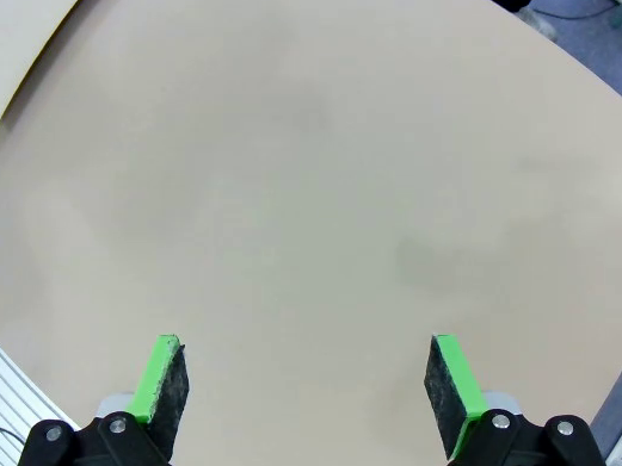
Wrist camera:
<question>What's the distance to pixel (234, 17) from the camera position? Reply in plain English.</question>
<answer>390mm, roughly.</answer>
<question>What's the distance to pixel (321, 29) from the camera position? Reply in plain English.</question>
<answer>385mm, roughly.</answer>
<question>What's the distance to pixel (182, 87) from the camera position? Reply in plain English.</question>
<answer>383mm, roughly.</answer>
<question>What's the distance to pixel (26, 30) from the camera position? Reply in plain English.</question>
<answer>346mm, roughly.</answer>
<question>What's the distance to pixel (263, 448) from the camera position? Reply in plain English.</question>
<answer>356mm, roughly.</answer>
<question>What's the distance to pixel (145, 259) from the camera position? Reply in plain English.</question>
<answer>376mm, roughly.</answer>
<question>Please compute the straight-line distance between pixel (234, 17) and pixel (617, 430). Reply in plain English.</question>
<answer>They're about 1559mm apart.</answer>
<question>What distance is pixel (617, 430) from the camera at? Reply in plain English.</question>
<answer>Estimated at 1073mm.</answer>
